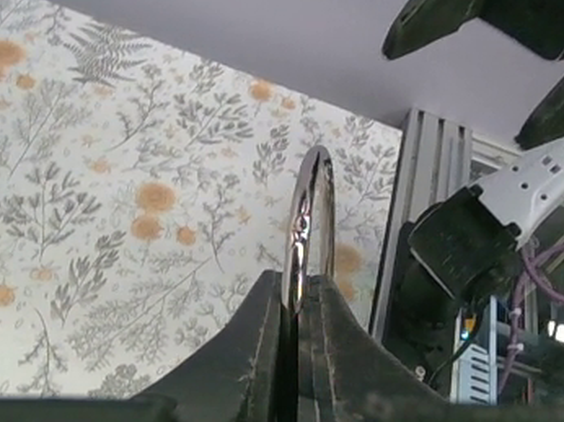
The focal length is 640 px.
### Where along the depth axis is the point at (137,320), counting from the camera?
~56.1 centimetres

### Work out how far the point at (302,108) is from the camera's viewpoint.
~80.3 centimetres

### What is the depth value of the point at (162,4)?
~83.6 centimetres

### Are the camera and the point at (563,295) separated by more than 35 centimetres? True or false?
True

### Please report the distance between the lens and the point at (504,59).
~78.3 centimetres

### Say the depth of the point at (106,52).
~77.7 centimetres

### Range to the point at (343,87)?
~86.6 centimetres

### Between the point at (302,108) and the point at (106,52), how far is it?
~24.9 centimetres

